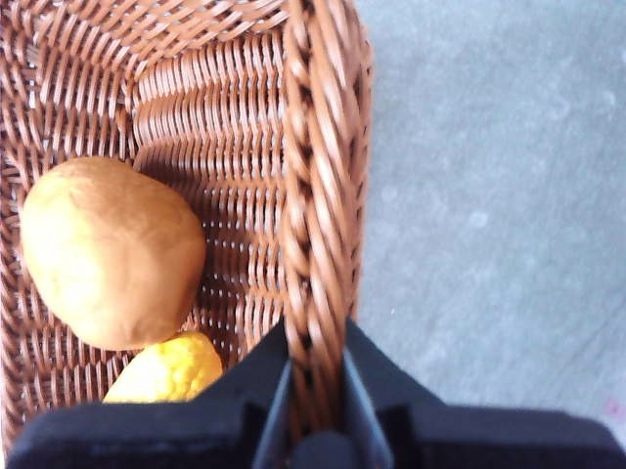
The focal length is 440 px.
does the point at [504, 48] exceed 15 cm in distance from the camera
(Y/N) Y
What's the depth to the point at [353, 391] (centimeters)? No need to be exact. 9 cm
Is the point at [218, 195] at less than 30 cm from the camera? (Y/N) Y
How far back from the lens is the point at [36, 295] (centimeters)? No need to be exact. 21 cm
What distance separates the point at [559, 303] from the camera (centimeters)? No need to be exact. 25 cm
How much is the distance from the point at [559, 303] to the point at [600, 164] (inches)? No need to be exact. 3 in
